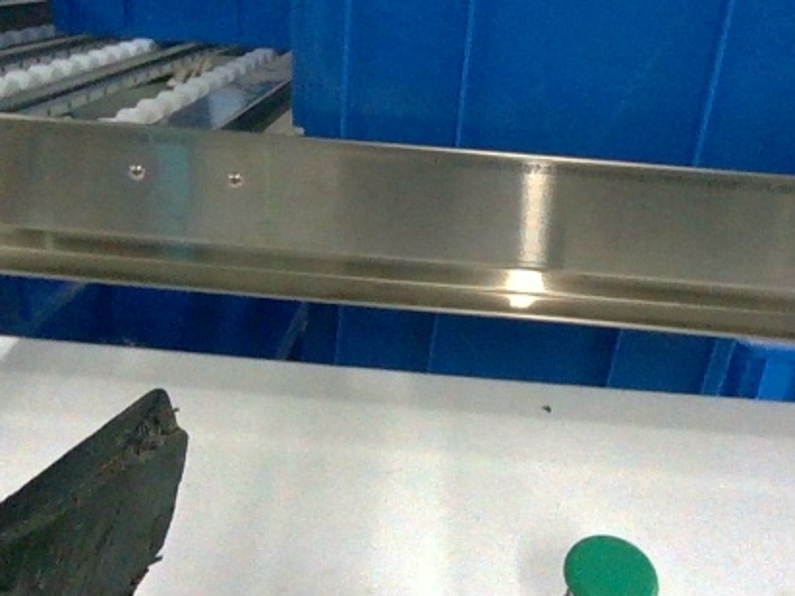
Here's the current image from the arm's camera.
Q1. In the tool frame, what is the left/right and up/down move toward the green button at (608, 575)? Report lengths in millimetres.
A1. right: 61 mm, then down: 201 mm

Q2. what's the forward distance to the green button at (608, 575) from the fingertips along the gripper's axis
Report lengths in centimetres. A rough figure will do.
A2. 12 cm

